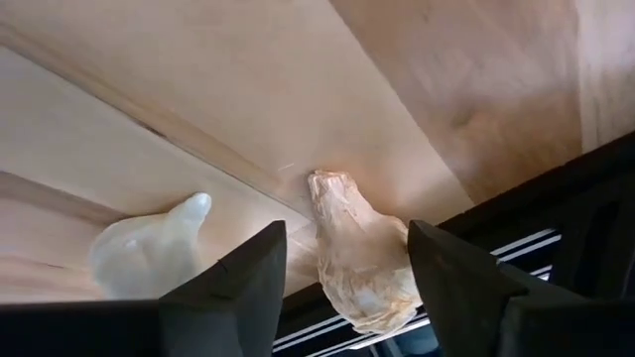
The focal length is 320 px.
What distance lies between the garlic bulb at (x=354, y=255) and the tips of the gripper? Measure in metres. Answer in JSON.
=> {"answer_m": 0.007}
